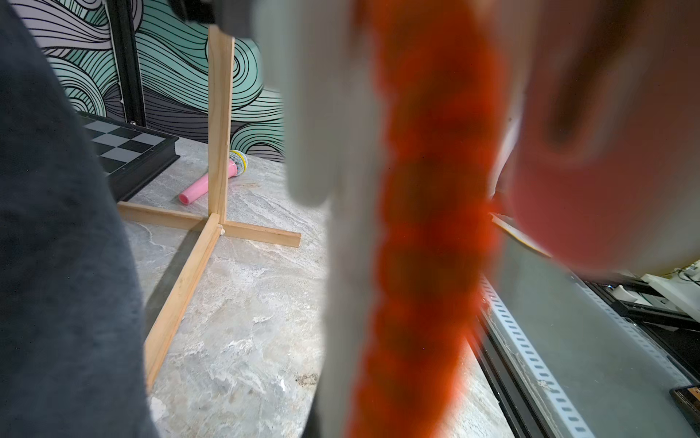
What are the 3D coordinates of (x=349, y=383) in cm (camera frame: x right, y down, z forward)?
(0.1, 3.3, 5.5)

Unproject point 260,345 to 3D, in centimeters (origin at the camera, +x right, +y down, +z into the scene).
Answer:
(-10.1, 13.5, 29.1)

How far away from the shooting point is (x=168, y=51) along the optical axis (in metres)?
0.573

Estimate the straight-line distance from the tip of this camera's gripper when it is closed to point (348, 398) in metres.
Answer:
0.045

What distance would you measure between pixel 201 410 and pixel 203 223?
24.8 cm

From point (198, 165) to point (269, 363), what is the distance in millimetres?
438

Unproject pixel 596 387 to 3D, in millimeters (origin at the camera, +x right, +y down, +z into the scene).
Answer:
(410, 250, 398)

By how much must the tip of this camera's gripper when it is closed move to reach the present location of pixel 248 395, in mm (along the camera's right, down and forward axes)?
(-99, 114, 155)

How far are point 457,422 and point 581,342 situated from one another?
0.374 m

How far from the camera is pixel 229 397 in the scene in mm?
244

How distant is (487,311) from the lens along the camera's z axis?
456mm

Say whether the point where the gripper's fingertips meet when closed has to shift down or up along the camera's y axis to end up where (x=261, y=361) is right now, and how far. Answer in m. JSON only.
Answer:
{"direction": "down", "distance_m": 0.097}

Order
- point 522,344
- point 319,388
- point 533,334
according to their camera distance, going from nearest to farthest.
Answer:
point 319,388, point 522,344, point 533,334

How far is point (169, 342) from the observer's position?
0.830 feet

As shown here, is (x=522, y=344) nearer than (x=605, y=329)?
Yes

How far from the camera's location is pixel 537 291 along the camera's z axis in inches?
22.27

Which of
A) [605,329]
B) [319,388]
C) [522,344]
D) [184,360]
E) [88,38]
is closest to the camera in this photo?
[319,388]

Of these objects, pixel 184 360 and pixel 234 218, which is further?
pixel 234 218

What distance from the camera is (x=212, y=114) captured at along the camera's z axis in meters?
0.313

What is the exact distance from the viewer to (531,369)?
38.2 cm

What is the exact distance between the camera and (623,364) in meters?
0.463

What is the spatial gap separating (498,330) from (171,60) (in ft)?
2.887

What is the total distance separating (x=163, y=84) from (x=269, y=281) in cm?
57.9

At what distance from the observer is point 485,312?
45.3 centimetres

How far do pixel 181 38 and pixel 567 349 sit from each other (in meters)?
1.000

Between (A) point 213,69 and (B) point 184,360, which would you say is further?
(A) point 213,69

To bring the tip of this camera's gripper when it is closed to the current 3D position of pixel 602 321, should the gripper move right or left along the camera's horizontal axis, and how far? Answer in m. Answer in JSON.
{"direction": "right", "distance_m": 0.583}
